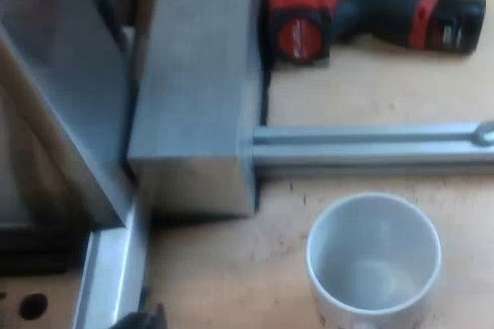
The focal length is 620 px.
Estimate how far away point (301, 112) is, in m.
0.54
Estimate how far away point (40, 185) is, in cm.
39.5
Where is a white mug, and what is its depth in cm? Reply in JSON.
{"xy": [375, 264], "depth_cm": 44.8}
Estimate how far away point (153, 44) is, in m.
0.48
